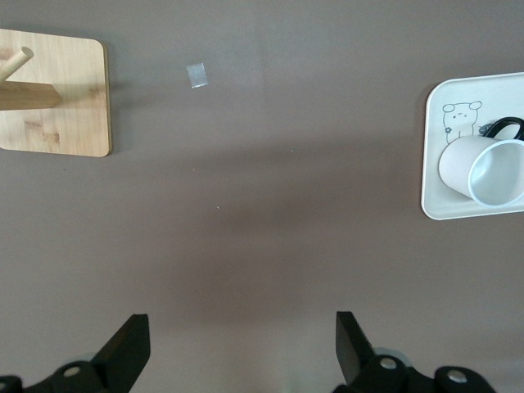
1. Horizontal and vertical move so the jaws point at the small pale scrap (centimetres)? Round it. Answer in JSON. Positive means left and up.
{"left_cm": 9, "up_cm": 22}
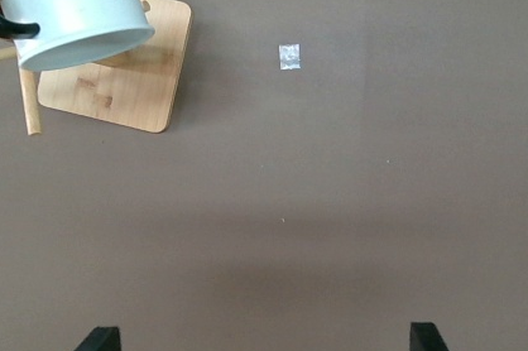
2. Horizontal and vertical move so the jaws point at the mug (centimetres)? Round it. Answer in JSON. Count left and up as positive.
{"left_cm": 13, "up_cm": 14}
